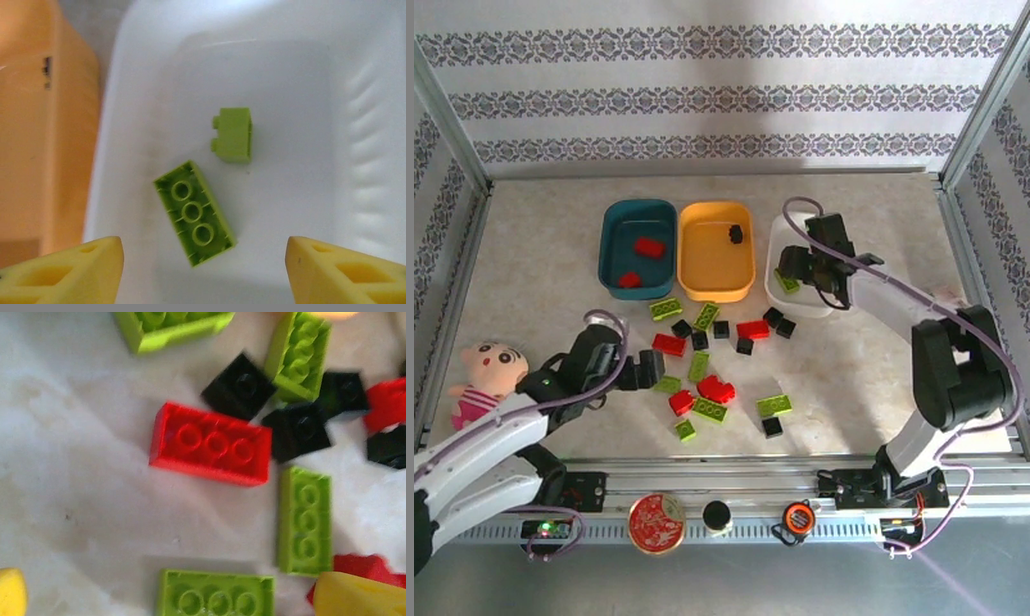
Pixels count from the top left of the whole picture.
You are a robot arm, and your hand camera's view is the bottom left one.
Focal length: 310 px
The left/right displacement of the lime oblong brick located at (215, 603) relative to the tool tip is 2.4 centimetres to the right.
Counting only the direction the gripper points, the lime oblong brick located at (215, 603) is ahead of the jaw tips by 4.6 centimetres.
